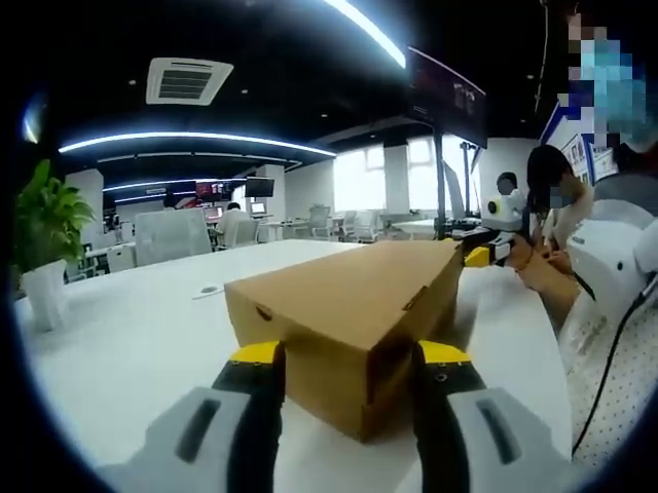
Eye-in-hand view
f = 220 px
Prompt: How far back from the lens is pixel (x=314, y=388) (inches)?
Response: 4.4 in

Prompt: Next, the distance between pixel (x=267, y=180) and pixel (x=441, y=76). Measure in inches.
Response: 133.7 in

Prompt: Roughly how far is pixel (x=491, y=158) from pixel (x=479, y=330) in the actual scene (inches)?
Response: 182.7 in

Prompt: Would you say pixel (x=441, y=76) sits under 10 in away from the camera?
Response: No

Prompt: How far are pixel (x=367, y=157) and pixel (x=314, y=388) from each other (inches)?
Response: 211.8 in

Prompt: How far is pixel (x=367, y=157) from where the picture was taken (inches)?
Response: 194.0 in

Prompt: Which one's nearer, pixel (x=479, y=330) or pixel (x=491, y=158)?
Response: Pixel (x=479, y=330)

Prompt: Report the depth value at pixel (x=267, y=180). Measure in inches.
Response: 138.1 in

